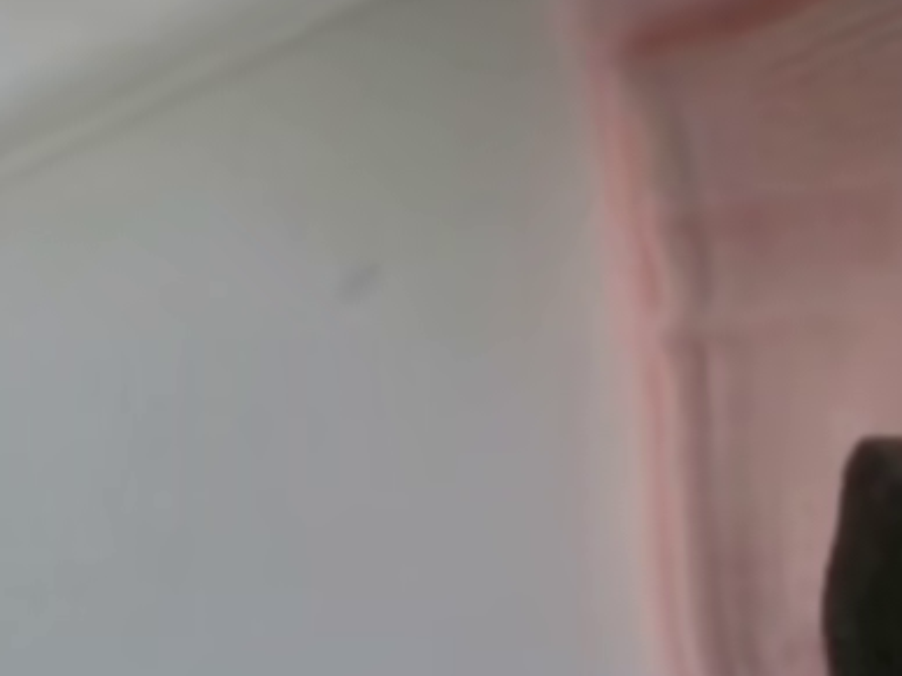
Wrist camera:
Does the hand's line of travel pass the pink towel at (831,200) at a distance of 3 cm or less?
No.
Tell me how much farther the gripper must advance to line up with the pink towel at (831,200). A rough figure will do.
About 7 cm.
